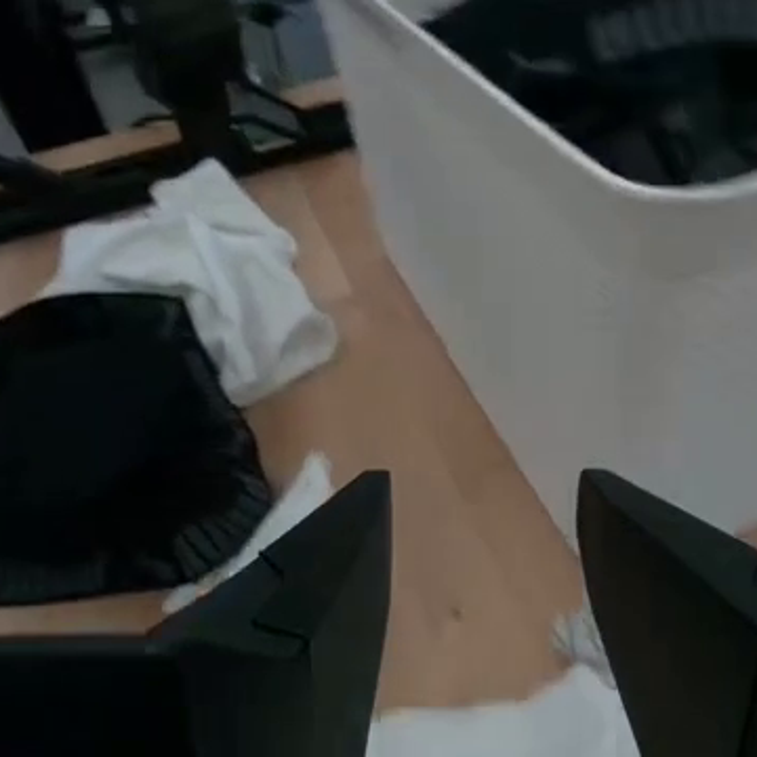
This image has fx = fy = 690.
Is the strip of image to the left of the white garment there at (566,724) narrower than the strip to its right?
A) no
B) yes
A)
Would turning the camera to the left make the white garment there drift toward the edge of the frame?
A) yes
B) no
A)
